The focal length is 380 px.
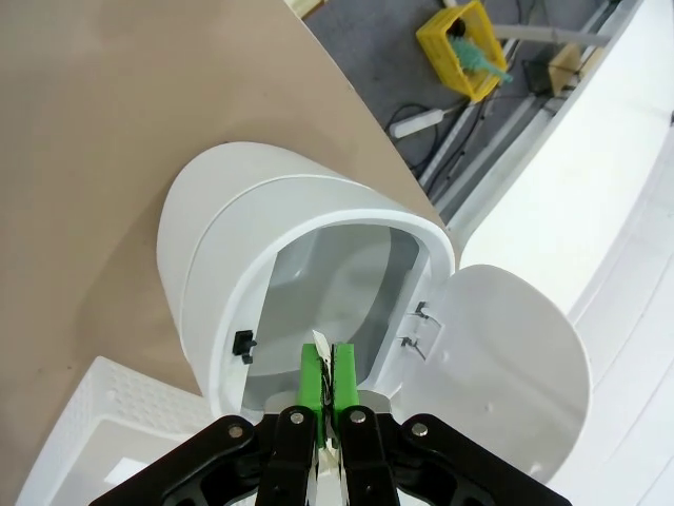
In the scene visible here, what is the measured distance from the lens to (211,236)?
6.07 inches

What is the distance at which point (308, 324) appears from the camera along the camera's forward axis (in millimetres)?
282

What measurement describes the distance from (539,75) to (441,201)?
0.91 metres

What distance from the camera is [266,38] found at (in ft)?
0.71

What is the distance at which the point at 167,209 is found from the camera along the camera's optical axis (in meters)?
0.22

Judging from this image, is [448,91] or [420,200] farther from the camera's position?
[448,91]

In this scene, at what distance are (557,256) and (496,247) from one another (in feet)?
0.80

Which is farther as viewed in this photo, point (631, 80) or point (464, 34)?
point (464, 34)

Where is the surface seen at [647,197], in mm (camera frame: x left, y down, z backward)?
(-1243, -264, -1164)

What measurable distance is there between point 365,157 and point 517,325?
19.8 centimetres

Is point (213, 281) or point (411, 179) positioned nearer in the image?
point (213, 281)

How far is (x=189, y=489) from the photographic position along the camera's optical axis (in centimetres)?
7.6

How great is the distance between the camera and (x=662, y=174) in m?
1.14

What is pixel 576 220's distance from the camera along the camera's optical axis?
0.62 metres

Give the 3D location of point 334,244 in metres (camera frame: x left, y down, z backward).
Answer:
(0.003, -0.014, -0.279)

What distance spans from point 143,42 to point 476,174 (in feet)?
6.00

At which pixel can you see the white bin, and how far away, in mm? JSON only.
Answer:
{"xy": [316, 263], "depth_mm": 299}

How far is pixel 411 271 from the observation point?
0.20 m
